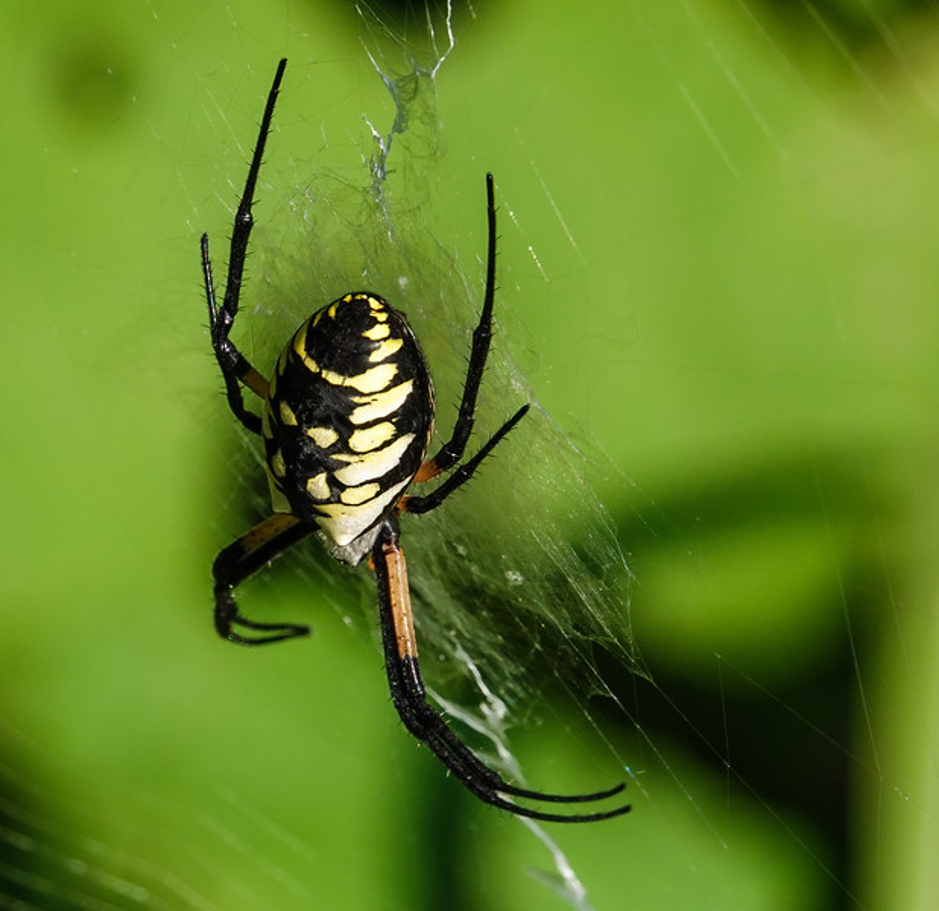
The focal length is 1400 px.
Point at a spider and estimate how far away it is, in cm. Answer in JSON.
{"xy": [359, 472], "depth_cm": 10.4}
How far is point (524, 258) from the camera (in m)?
0.107
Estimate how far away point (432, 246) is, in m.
0.107
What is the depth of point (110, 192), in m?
0.121
